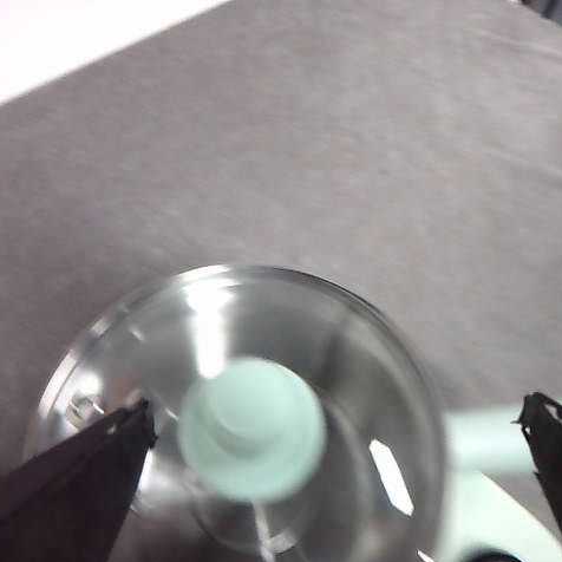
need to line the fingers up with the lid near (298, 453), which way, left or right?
Left
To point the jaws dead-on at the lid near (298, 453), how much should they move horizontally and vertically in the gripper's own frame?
1.5 cm left and 5.0 cm down
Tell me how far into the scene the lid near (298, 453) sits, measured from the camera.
Roughly 18.7 cm
